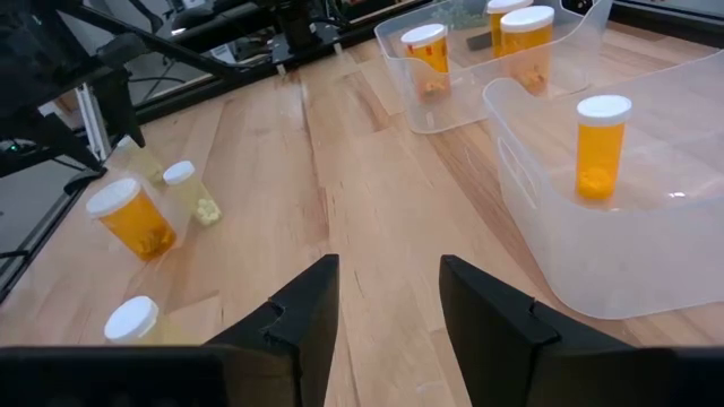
Is the small pale bottle near <187, 188> or the white cap near <131, 321> the nearer one? -> white cap
Hey, how wide's the small pale bottle near <187, 188>? Give it in inches. -> 1.0
From end to end, how long is the small pale bottle near <187, 188>? Give it in inches. -> 2.5
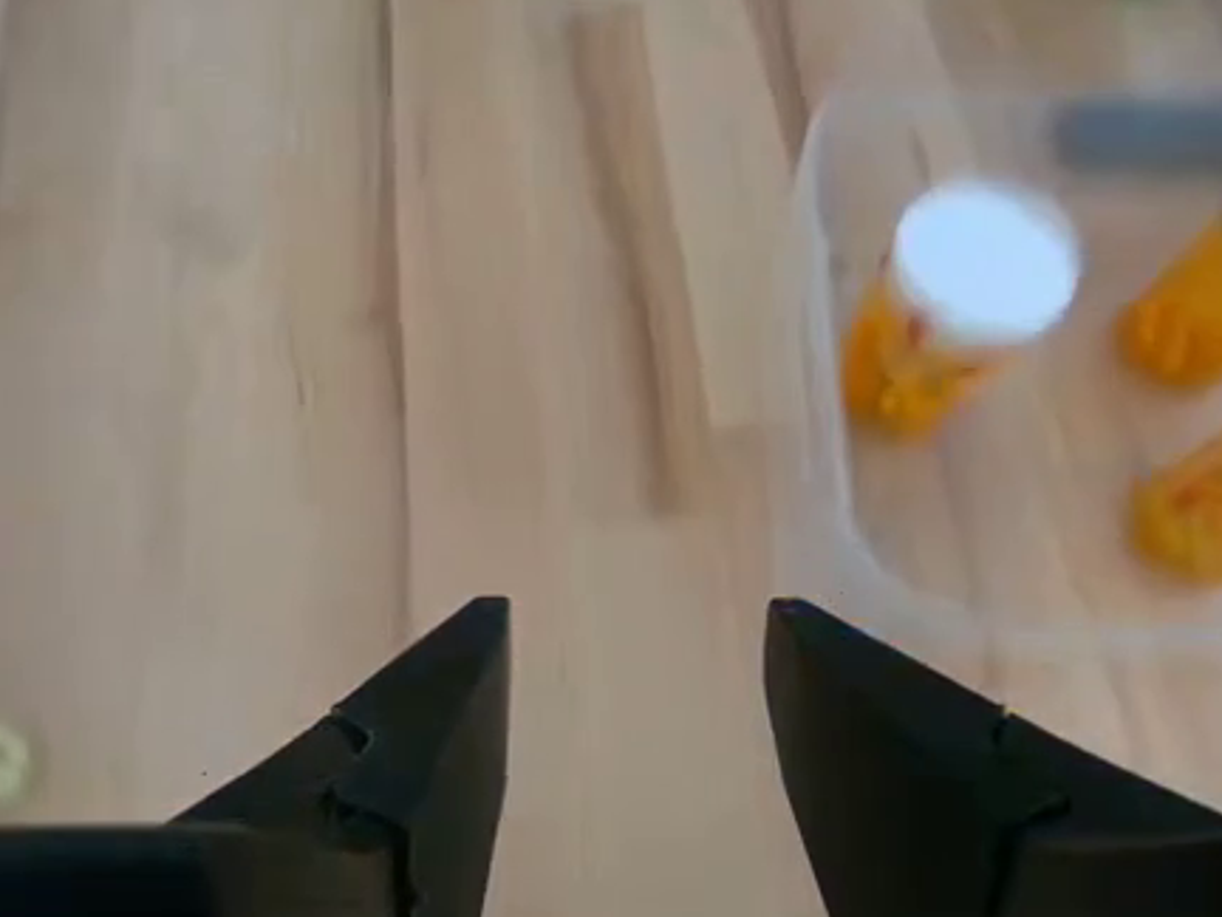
Hey, how wide's the white cap near <985, 261>? Give it in inches. -> 1.9
